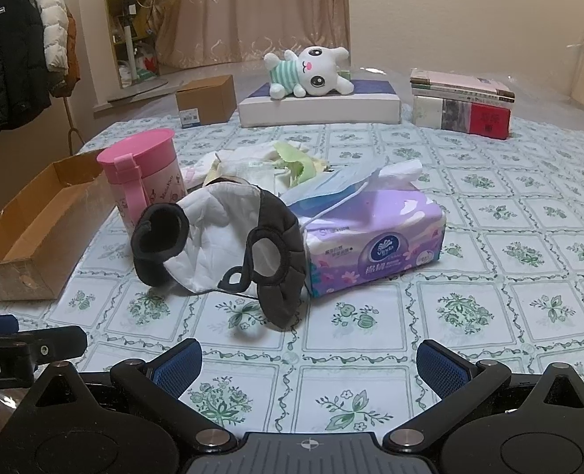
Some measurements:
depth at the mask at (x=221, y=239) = 0.33 m
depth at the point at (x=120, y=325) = 0.30 m
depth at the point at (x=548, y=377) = 0.06 m
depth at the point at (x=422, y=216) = 0.28 m
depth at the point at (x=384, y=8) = 1.22 m
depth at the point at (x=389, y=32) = 1.28 m
